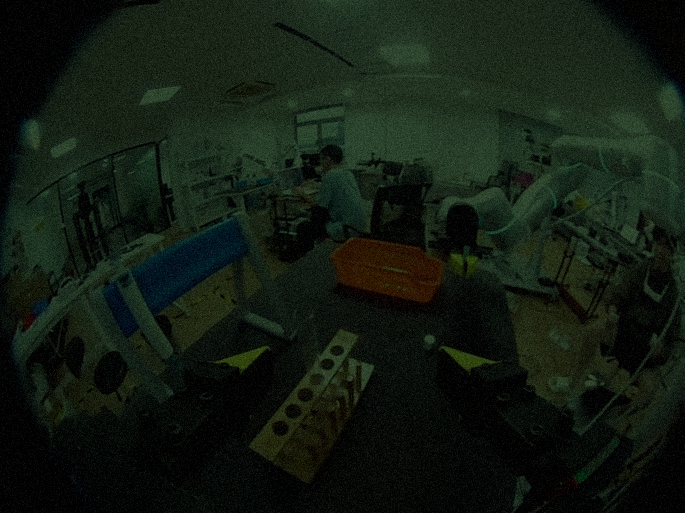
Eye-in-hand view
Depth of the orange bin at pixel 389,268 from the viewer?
0.546 m.
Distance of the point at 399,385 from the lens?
0.358 m.
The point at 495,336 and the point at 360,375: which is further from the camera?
The point at 495,336.
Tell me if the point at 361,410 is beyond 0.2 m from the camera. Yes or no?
Yes.
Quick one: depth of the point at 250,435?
0.259 m.
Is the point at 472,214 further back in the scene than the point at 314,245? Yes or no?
No.
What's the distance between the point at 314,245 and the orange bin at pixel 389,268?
1.596 m.
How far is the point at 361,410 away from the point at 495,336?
0.349 m.
